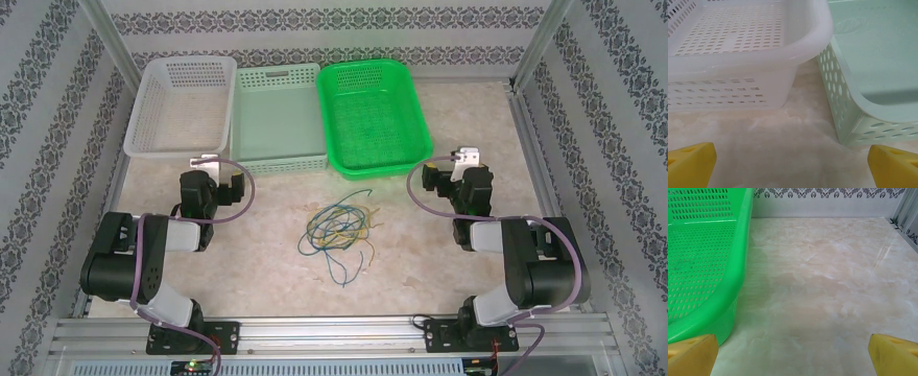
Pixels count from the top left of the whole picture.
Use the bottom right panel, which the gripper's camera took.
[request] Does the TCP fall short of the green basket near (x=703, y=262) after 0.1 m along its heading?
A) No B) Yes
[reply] B) Yes
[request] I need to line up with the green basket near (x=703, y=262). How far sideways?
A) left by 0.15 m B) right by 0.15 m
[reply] A) left by 0.15 m
